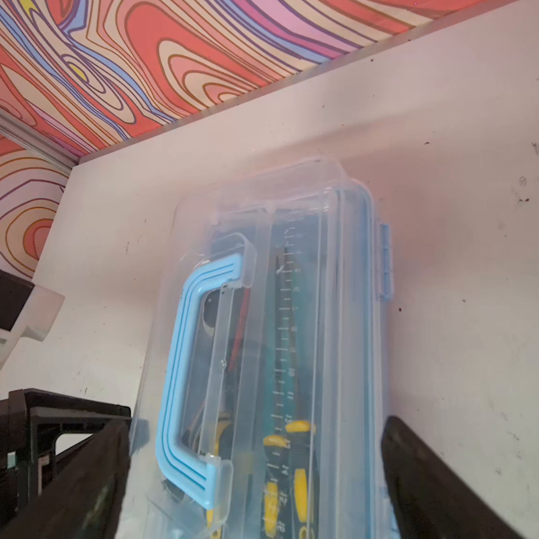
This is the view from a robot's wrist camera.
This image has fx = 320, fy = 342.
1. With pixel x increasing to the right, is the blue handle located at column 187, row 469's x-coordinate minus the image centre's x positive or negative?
negative
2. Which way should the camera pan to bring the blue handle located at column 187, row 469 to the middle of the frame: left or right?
left
